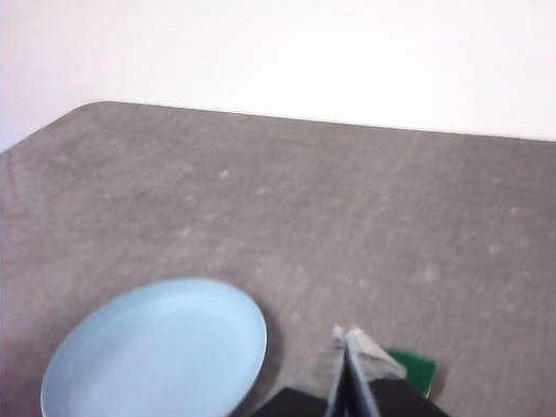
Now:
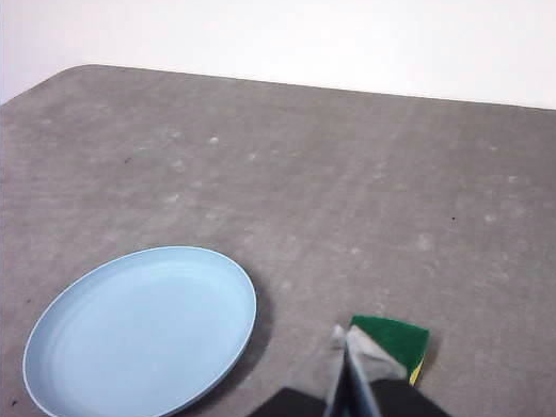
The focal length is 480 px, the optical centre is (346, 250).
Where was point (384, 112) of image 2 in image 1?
[389, 146]
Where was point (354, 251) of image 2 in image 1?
[362, 282]
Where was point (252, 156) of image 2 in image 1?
[261, 189]
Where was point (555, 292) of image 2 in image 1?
out of view
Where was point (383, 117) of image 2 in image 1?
[388, 151]
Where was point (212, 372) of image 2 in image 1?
[224, 404]
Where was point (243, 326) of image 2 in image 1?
[253, 358]
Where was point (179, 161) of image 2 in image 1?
[191, 195]
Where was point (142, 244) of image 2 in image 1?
[155, 277]
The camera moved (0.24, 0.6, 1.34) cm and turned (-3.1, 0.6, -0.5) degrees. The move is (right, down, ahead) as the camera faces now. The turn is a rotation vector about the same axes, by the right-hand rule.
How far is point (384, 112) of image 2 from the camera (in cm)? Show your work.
Same point in image 1: (389, 146)
Lens distortion: small
Corrected for the turn = (389, 146) rotated by (3.1, -0.6, 0.5) degrees = (386, 119)
Parallax in y = 119 - 112 = 7 px, too small to triangulate
Depth by eye ≈ 75.0 cm
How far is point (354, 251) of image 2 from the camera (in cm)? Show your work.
Same point in image 1: (362, 282)
Lens distortion: small
Corrected for the turn = (362, 282) rotated by (3.1, -0.6, 0.5) degrees = (357, 256)
Parallax in y = 256 - 251 = 5 px, too small to triangulate
Depth by eye ≈ 52.3 cm
